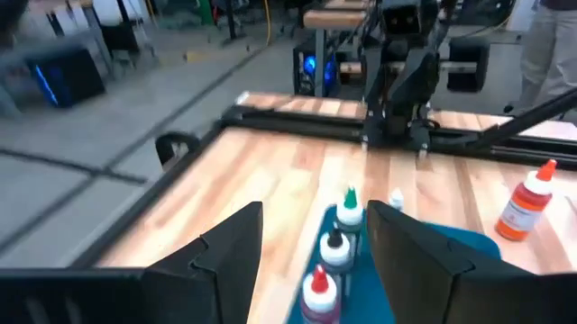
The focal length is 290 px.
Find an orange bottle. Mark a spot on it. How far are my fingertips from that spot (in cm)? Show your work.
Where the fingertips would meet: at (317, 215), depth ≈ 11.0 cm
Orange bottle: at (532, 196), depth ≈ 34.9 cm
Forward = object depth − fingertip depth = 34.9 − 11.0 = 23.9 cm
Right of the fingertips ≈ 28.3 cm
Down from the fingertips ≈ 2.0 cm
Straight-line distance = √(forward² + right² + down²) = √(23.9² + 28.3² + 2.0²) = 37.1 cm
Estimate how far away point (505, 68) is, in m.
2.938
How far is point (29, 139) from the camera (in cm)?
235.7
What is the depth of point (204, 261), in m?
0.063
